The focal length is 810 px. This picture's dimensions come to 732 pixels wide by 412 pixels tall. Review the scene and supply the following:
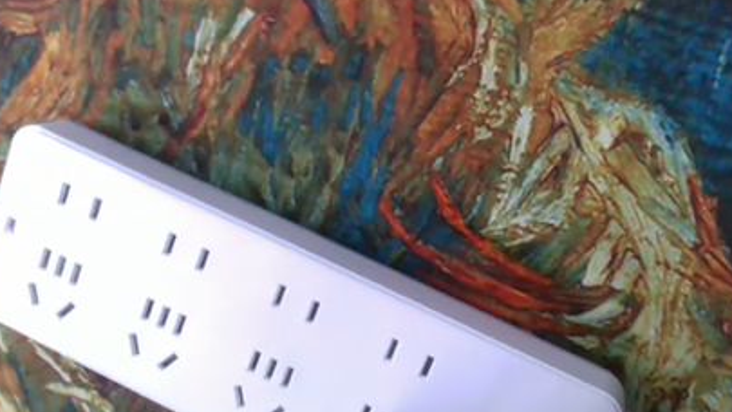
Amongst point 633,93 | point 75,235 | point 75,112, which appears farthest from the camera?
point 75,112

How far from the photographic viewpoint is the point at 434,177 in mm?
275

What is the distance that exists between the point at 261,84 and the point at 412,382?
13.9 centimetres

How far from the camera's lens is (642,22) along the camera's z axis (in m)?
0.24

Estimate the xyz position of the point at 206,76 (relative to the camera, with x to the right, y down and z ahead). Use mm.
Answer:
(-70, -57, 305)

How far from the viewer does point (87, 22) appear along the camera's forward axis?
0.32 metres

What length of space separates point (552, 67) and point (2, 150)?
0.861ft

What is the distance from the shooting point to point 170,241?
279 millimetres

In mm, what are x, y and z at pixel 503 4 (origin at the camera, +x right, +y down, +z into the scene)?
(51, -78, 259)

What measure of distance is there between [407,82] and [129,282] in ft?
0.45

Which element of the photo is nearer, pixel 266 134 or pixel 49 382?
pixel 266 134

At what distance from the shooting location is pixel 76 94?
32.9 centimetres

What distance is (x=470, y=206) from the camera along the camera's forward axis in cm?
27.1

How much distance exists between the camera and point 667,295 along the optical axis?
0.25 metres

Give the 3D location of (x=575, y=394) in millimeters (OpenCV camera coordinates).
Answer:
(73, 66, 238)

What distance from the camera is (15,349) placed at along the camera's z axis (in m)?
0.36

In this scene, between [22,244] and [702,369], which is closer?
[702,369]

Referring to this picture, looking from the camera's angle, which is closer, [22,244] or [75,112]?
[22,244]

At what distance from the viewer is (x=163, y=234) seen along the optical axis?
27.8cm

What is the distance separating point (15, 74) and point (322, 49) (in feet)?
0.51

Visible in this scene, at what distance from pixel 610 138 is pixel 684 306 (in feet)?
0.23

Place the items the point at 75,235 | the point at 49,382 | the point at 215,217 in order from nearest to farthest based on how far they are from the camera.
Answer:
1. the point at 215,217
2. the point at 75,235
3. the point at 49,382

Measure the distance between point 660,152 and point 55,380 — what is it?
0.30 m
